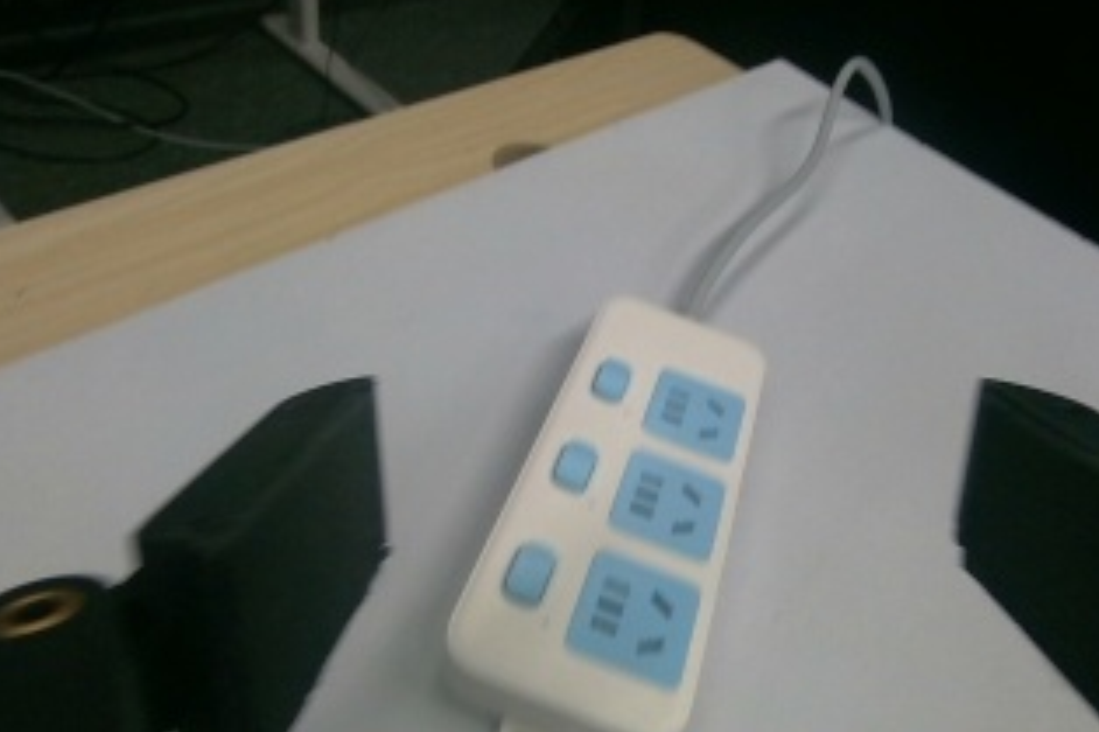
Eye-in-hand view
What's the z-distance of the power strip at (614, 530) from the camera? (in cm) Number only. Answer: 23.8
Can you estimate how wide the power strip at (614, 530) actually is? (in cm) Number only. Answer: 7.1
